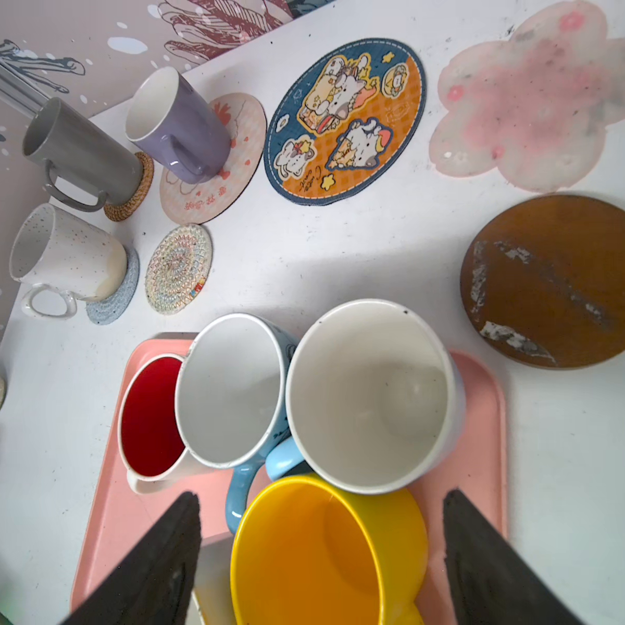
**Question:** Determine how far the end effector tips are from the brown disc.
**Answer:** 0.209 m

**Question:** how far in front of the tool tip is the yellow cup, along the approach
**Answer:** 0.083 m

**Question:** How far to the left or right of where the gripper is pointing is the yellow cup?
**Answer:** 0.003 m to the right

